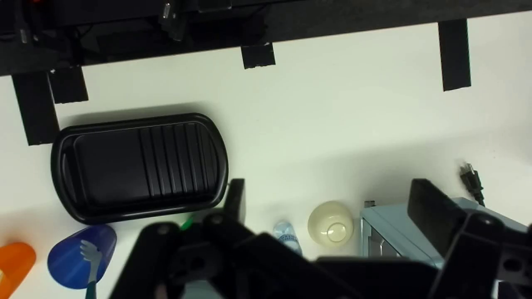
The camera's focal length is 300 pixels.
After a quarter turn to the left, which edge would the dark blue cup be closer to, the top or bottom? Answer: bottom
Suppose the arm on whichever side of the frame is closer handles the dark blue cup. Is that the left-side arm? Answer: yes
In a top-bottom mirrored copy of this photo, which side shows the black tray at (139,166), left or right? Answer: left
